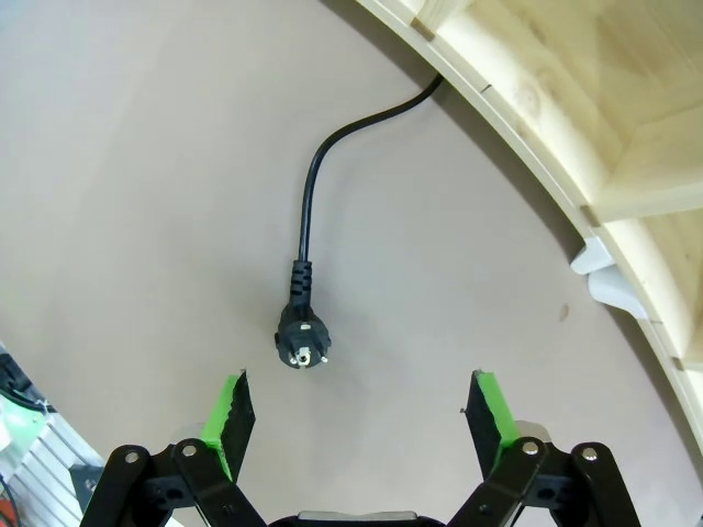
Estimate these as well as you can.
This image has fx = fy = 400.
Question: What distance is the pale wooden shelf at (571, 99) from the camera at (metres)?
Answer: 0.253 metres.

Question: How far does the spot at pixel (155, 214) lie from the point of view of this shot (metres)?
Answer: 0.265 metres.

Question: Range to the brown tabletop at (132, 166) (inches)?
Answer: 10.3 inches.

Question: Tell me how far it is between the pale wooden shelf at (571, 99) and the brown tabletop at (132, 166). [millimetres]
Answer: 339 millimetres.

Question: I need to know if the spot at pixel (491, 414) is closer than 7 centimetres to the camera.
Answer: No.

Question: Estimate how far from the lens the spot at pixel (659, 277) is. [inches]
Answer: 10.7 inches.

